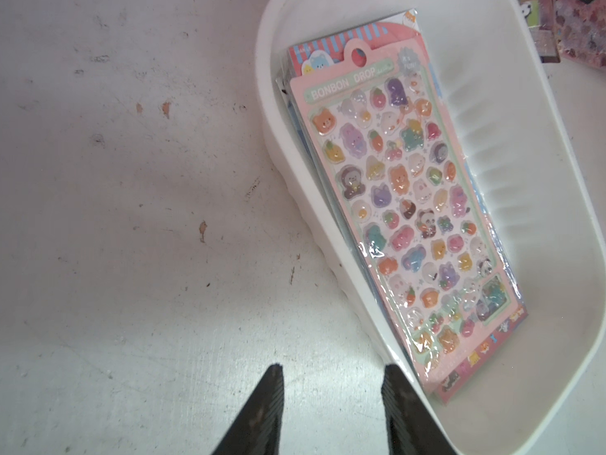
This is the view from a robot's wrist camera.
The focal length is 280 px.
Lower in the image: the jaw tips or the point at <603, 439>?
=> The point at <603, 439>
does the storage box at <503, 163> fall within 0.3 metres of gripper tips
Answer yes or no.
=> Yes
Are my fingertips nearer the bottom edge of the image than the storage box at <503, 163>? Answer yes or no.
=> Yes
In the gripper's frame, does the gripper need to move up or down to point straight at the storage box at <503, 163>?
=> Up
